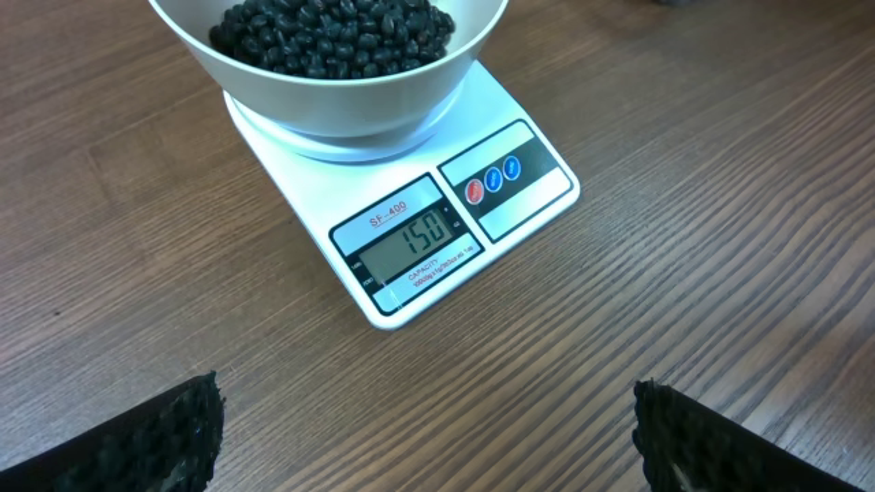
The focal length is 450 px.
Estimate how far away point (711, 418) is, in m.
0.08
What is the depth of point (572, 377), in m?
0.25
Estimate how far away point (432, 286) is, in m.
0.24
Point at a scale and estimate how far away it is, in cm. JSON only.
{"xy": [472, 115], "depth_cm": 27.1}
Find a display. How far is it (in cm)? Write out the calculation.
Position in the image: (414, 245)
Opposite edges: (369, 270), (446, 221)
Apparent size = sqrt((446 - 369)**2 + (270 - 221)**2) = 91 px
Physical size ~ 5.1 cm
Depth = focal length * physical size / apparent size = 450 * 5.1 / 91 = 25.2 cm
